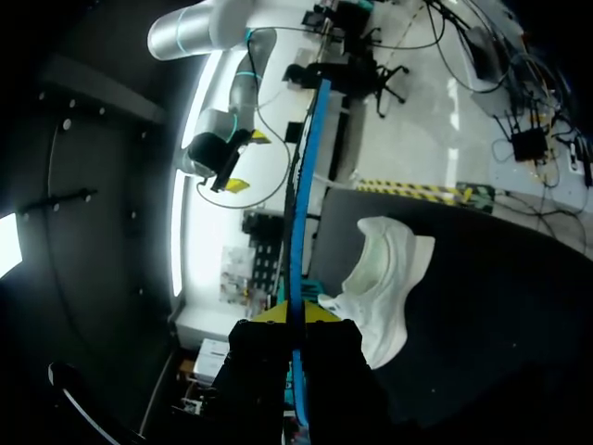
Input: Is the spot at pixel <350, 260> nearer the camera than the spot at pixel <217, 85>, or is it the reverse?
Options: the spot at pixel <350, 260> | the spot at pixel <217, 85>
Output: the spot at pixel <350, 260>
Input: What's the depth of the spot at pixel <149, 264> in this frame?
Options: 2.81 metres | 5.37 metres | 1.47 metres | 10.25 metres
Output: 2.81 metres
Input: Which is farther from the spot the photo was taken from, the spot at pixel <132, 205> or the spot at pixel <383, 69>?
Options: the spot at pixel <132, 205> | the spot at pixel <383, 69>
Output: the spot at pixel <132, 205>
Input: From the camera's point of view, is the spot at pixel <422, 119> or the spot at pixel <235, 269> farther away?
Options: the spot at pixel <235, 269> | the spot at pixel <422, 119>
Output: the spot at pixel <235, 269>
